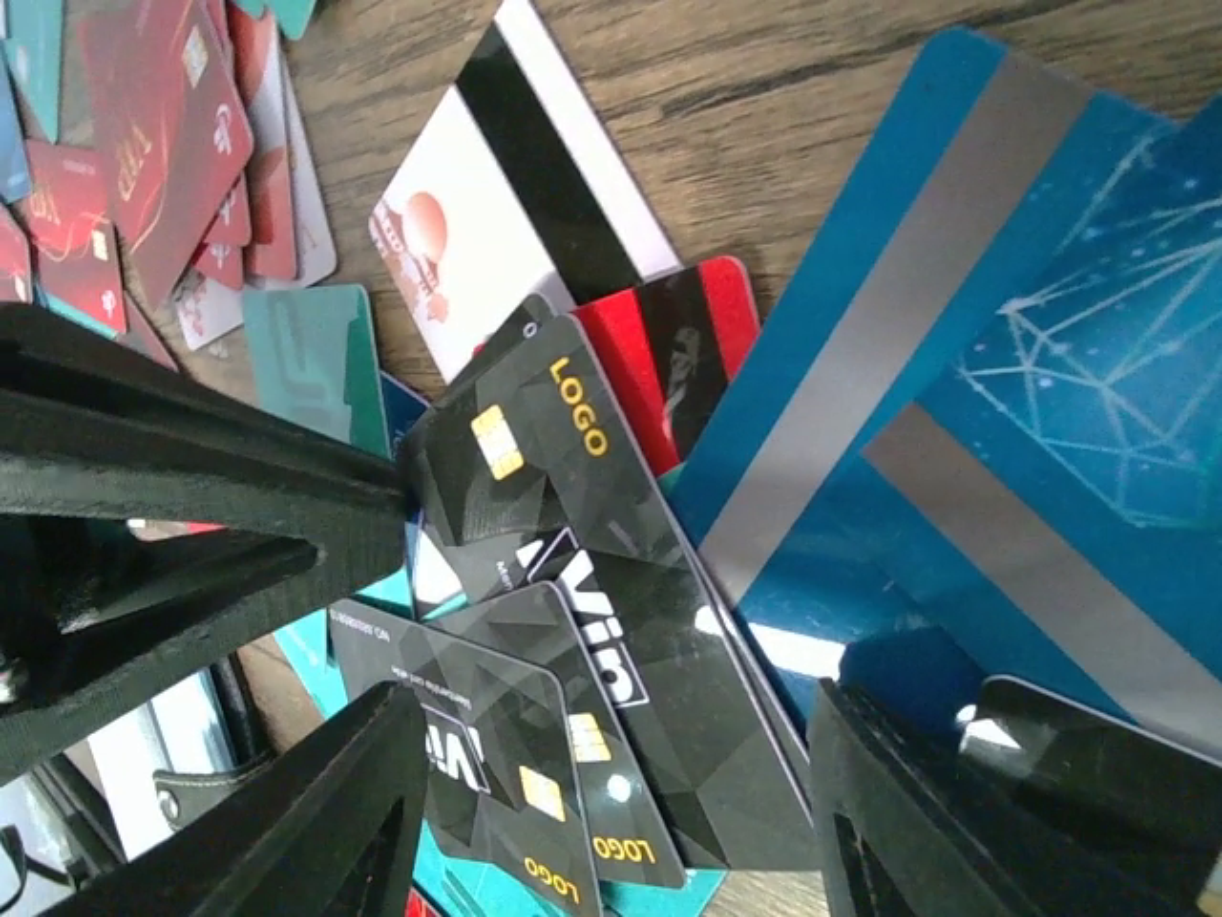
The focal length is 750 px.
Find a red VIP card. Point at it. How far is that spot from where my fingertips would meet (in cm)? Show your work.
Where the fingertips would meet: at (619, 727), depth ≈ 9.5 cm
Red VIP card: at (65, 218), depth ≈ 24.7 cm
Ahead = object depth − fingertip depth = 24.7 − 9.5 = 15.2 cm
Right of the fingertips ≈ -18.3 cm
Down from the fingertips ≈ -11.5 cm
Total distance = √(ahead² + right² + down²) = √(15.2² + (-18.3)² + (-11.5)²) = 26.4 cm
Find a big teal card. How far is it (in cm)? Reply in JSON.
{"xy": [990, 153], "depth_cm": 7.2}
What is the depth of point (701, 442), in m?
0.101
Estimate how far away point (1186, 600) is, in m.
0.069
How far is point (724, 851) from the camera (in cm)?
11.2
